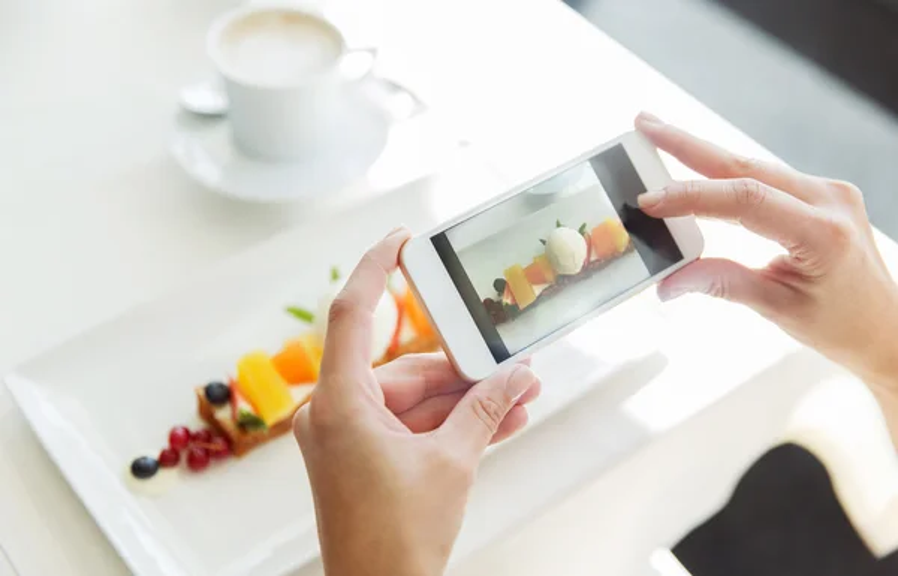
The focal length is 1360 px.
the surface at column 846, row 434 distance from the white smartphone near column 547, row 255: 22.8 centimeters
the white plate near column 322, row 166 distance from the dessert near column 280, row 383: 14.7 centimeters
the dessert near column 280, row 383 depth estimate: 67.1 centimeters
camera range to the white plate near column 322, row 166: 76.2 centimeters
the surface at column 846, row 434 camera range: 74.9 centimeters
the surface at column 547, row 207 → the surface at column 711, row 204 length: 7.6 centimeters
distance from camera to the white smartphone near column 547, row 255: 63.4 centimeters
